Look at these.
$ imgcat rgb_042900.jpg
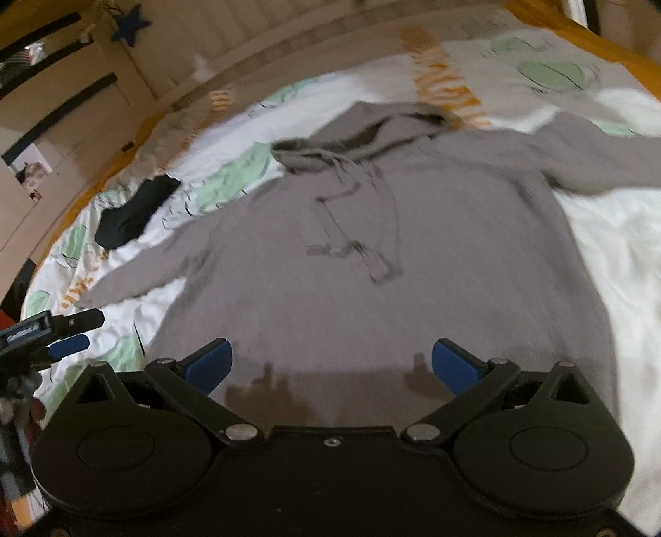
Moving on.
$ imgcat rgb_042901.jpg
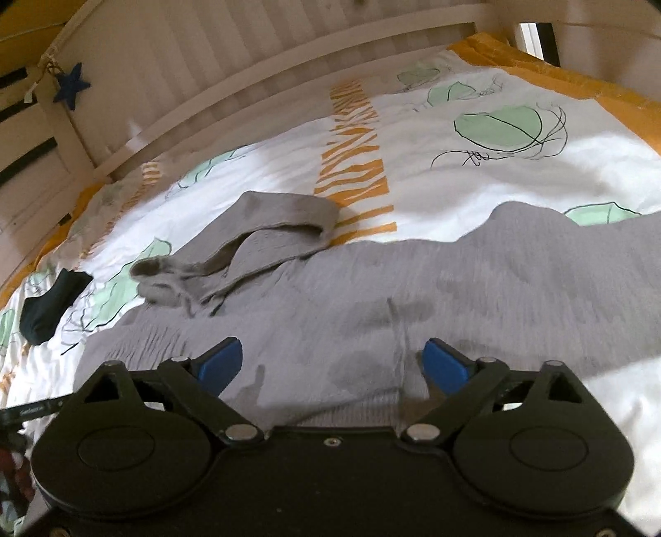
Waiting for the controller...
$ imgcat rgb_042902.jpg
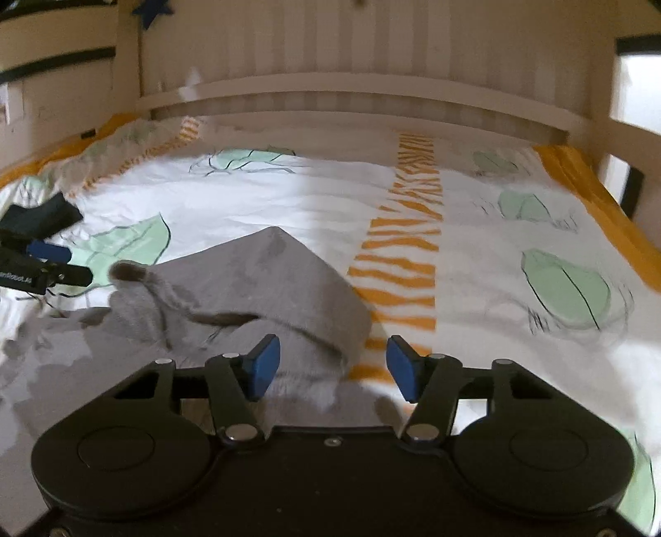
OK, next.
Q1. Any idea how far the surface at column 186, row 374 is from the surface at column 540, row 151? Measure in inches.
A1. around 39.0 in

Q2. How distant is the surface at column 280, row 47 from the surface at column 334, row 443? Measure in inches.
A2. around 47.6 in

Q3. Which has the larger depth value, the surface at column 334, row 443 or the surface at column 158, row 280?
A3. the surface at column 158, row 280

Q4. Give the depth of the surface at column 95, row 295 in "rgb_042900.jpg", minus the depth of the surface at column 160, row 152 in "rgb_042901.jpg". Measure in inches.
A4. -24.6 in

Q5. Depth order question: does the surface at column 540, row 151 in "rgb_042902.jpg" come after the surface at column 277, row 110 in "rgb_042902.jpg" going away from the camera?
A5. no

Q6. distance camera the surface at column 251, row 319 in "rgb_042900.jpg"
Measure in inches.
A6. around 11.1 in

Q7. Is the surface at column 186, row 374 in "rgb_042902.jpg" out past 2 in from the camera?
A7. yes

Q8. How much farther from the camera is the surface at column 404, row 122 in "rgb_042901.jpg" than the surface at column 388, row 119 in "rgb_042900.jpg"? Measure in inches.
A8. 3.2 in

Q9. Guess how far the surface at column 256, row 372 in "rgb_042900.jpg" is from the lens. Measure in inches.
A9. around 9.4 in

